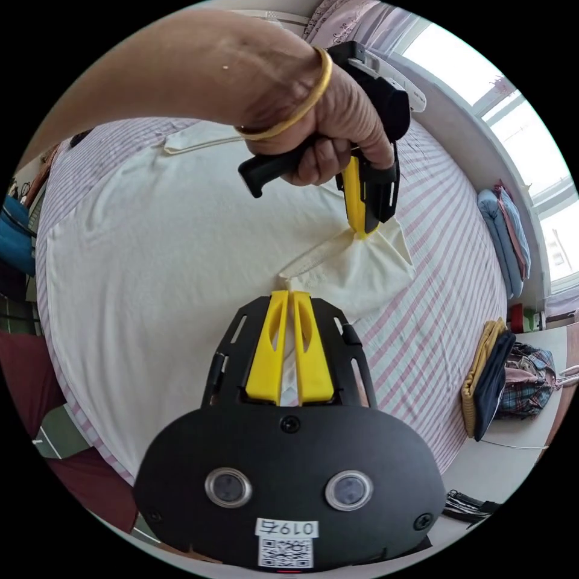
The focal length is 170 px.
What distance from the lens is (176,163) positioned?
199 millimetres

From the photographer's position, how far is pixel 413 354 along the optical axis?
9.29 inches

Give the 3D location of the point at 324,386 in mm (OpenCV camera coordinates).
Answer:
(13, 37, 61)

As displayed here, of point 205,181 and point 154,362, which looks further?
point 205,181

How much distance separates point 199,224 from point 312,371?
0.215 metres

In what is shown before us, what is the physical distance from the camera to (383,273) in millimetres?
219

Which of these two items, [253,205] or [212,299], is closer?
[212,299]

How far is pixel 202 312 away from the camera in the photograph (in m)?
0.174

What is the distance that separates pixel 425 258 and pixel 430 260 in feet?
0.066

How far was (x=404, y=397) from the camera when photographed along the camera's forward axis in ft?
0.714

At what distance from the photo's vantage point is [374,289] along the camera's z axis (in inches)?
8.38

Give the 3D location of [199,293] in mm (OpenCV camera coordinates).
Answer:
(-105, 0, 176)

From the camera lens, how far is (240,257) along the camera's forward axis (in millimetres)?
194

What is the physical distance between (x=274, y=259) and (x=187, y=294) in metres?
0.112

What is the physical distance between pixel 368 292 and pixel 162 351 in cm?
26.9

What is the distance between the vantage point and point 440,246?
30.0cm

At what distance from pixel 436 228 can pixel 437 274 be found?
13.4 centimetres

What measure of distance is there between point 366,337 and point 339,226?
0.543 feet

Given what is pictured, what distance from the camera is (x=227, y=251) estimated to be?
0.192 metres

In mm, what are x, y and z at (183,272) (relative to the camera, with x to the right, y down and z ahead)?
(-128, -24, 175)

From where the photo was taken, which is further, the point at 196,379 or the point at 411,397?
the point at 411,397

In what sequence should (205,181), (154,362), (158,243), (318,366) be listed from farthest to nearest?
(205,181) → (158,243) → (154,362) → (318,366)

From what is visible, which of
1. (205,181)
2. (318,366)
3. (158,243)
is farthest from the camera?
(205,181)
